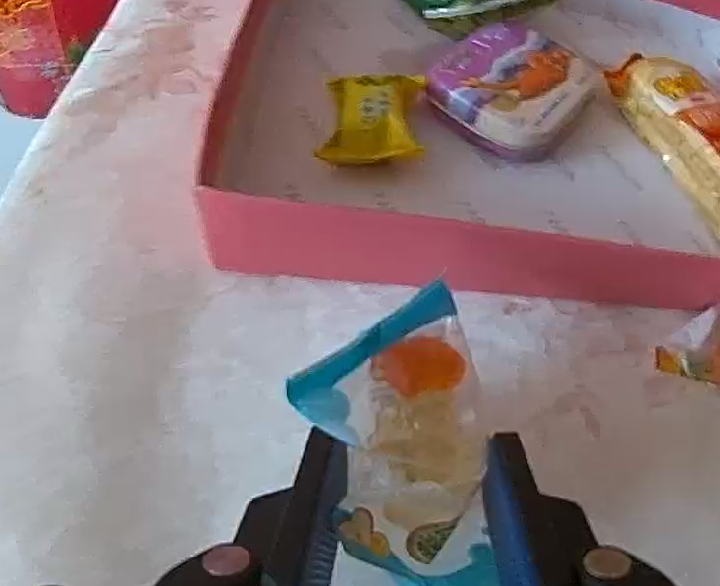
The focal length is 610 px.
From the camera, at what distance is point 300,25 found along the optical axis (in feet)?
0.73

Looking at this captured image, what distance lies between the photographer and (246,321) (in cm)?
15.3

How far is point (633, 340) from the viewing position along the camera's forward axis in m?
0.16

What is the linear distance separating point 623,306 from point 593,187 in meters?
0.05

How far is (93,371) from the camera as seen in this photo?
0.14 metres

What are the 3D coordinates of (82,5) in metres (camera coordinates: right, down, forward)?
(-0.155, -0.156, 0.278)

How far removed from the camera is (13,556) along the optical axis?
115mm

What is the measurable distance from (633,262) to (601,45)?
0.476 ft

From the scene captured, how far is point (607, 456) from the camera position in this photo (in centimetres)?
14.0

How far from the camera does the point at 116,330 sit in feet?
0.49

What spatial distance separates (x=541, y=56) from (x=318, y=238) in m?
0.12

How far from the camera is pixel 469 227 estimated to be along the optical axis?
0.447 feet

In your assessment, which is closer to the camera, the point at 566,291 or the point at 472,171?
the point at 566,291

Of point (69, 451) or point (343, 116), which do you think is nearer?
point (69, 451)

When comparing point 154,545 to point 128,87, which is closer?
point 154,545

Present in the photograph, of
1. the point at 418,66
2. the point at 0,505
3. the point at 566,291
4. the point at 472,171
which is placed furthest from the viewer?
the point at 418,66

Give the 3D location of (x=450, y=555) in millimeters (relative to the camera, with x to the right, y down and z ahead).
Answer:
(17, 51, 109)

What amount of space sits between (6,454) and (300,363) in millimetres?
80

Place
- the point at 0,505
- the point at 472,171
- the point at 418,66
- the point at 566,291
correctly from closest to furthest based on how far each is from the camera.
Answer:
the point at 0,505 < the point at 566,291 < the point at 472,171 < the point at 418,66

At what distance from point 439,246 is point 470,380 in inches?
1.45

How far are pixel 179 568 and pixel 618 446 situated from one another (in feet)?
0.37

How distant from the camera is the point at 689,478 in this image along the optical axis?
137 mm

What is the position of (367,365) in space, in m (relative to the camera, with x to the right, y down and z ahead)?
(0.001, 0.014, 0.114)
